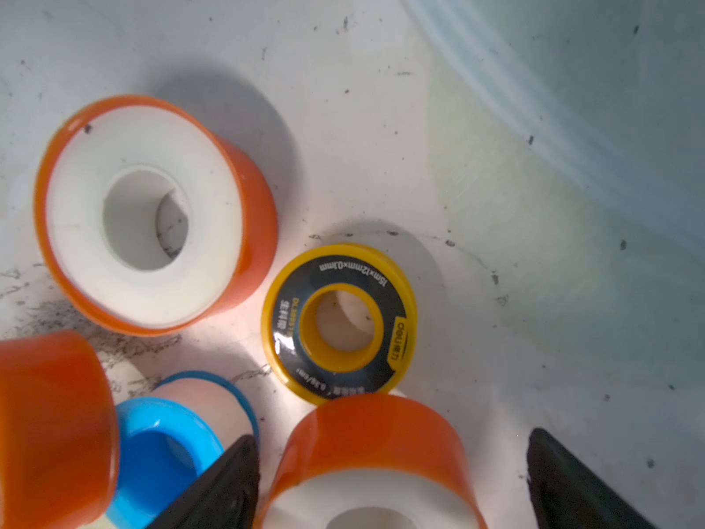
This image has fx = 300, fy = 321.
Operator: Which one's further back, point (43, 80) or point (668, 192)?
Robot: point (43, 80)
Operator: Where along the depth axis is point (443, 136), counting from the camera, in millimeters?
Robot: about 113 millimeters
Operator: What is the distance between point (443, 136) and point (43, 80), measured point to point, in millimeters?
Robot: about 165 millimeters
